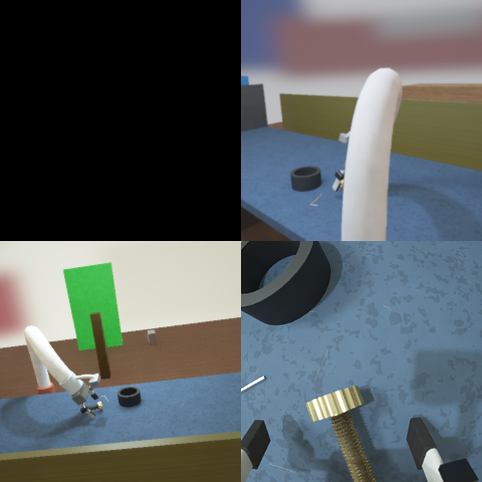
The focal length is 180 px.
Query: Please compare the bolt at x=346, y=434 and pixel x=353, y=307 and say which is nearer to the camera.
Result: bolt at x=346, y=434
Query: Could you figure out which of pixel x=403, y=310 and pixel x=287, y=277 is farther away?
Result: pixel x=403, y=310
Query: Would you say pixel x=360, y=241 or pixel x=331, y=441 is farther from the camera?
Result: pixel x=360, y=241
